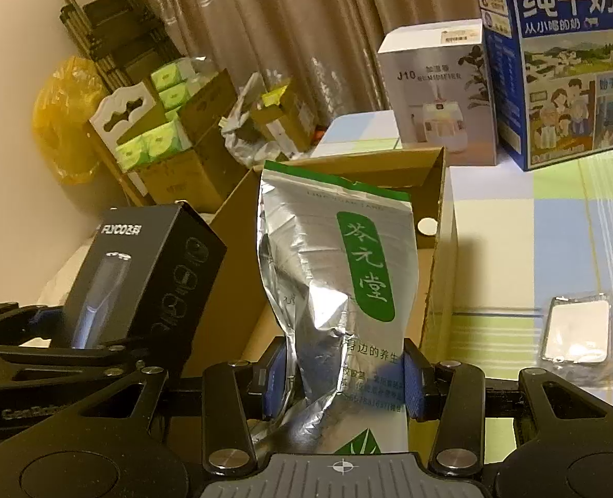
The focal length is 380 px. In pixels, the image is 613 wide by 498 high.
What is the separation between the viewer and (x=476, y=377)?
0.08 m

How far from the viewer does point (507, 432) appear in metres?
0.24

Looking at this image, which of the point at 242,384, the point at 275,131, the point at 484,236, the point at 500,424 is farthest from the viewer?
the point at 275,131

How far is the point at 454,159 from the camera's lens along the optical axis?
1.661ft

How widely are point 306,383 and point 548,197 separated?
42.9 centimetres

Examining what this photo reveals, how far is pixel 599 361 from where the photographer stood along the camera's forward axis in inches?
8.92

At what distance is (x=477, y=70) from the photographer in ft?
1.32

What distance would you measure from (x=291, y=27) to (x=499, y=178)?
1.33 metres

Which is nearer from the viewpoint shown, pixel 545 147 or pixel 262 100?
pixel 545 147

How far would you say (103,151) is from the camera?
123.3 cm

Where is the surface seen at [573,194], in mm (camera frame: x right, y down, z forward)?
(329, -70, 396)

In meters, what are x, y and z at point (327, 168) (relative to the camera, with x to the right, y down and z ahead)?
(0.021, -0.081, 0.386)

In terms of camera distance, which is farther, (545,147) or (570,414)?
(545,147)

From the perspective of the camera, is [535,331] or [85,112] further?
[85,112]

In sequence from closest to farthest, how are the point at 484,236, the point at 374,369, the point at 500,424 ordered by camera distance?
the point at 374,369 < the point at 500,424 < the point at 484,236

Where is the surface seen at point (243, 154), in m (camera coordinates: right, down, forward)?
(-0.197, -0.290, 1.165)

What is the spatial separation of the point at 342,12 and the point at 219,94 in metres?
0.61

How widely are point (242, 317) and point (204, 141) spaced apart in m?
0.88

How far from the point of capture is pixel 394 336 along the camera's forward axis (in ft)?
0.40

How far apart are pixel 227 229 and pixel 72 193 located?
1.40m

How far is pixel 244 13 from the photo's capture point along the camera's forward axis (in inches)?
56.81

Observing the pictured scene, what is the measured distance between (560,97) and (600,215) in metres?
0.15

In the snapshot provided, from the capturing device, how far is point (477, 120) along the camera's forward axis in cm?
45.0
